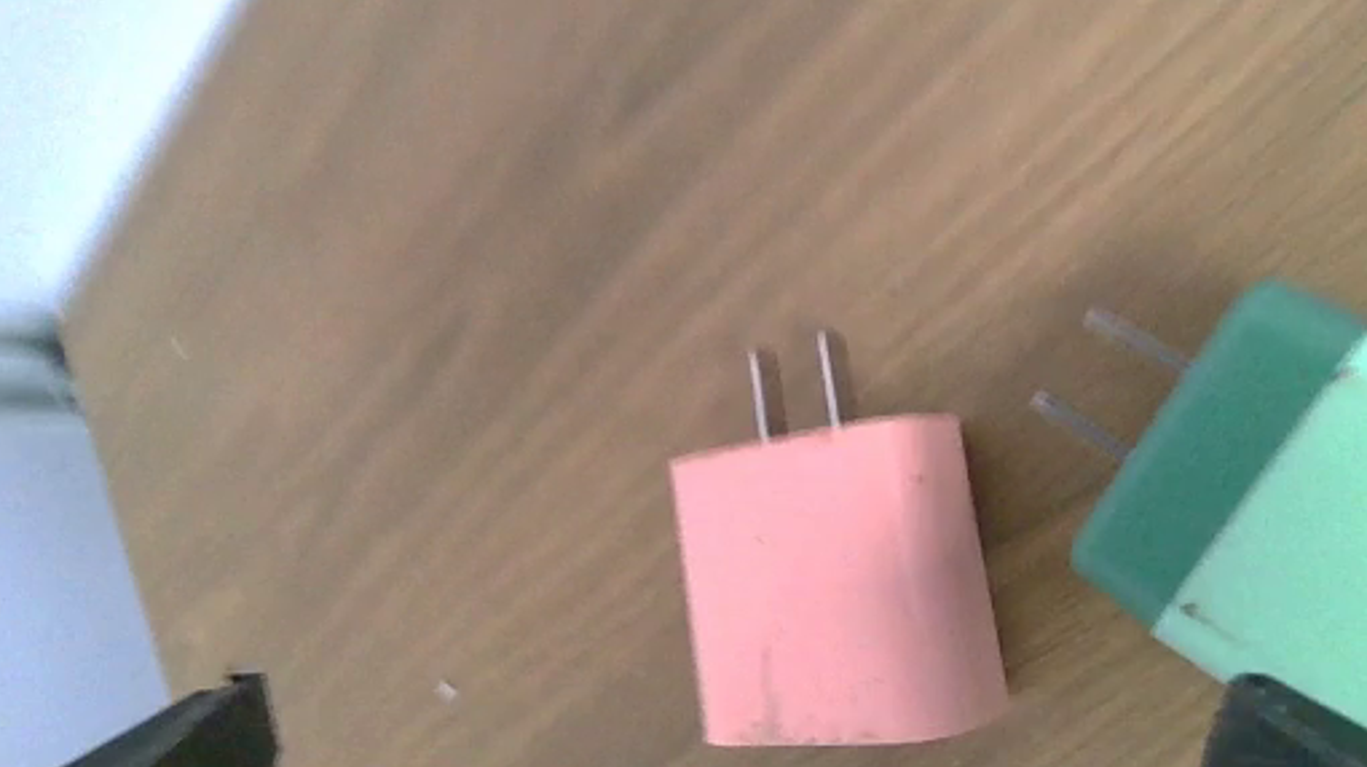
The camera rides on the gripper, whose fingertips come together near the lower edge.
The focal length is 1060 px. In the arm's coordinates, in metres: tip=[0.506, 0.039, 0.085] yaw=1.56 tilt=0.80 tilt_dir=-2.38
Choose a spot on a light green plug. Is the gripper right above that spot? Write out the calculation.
Light green plug: pixel (1360, 524)
Going straight down, the gripper lands at: (967, 663)
Gap right in the image ≈ 0.047 m
Gap up in the image ≈ 0.019 m
Image right, in the arm's axes = (cos(yaw), sin(yaw)) = (cos(1.56), sin(1.56)) = (0.011, 1.000)
Image up, in the arm's axes = (-sin(yaw), cos(yaw)) = (-1.000, 0.011)
Move = gap right × image right + gap up × image up = 0.047 × (0.011, 1.000) + 0.019 × (-1.000, 0.011) = (-0.018, 0.047) m
New position = tip + move = (0.506, 0.039) + (-0.018, 0.047) = (0.488, 0.086) m
Distance to move = √((-0.018)² + 0.047²) = 0.050 m
Lined up (within 0.02 m)? 0.050 ≥ 0.02, so no
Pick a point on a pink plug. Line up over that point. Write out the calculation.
Pink plug: pixel (832, 583)
Going straight down, the gripper lands at: (967, 663)
Gap right in the image ≈ -0.016 m
Gap up in the image ≈ 0.010 m
Image right, in the arm's axes = (cos(yaw), sin(yaw)) = (cos(1.56), sin(1.56)) = (0.011, 1.000)
Image up, in the arm's axes = (-sin(yaw), cos(yaw)) = (-1.000, 0.011)
Move = gap right × image right + gap up × image up = -0.016 × (0.011, 1.000) + 0.010 × (-1.000, 0.011) = (-0.010, -0.016) m
New position = tip + move = (0.506, 0.039) + (-0.010, -0.016) = (0.496, 0.023) m
Distance to move = √((-0.010)² + (-0.016)²) = 0.019 m
Lined up to begin with (within 0.02 m)? 0.019 < 0.02, so yes
